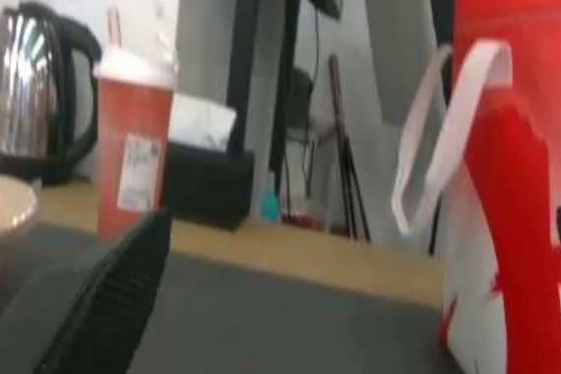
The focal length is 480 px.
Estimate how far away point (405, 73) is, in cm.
200.0
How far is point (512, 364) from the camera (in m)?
0.356
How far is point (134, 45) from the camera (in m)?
0.923
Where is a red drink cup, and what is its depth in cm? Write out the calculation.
Pixel: (136, 88)
Opposite edges: (98, 142), (167, 141)
Size in pixels = sqrt((167 - 98)**2 + (142 - 141)**2) = 69 px
Physical size ~ 7.1 cm
Depth = focal length * physical size / size in pixels = 480 * 7.1 / 69 = 49.4 cm
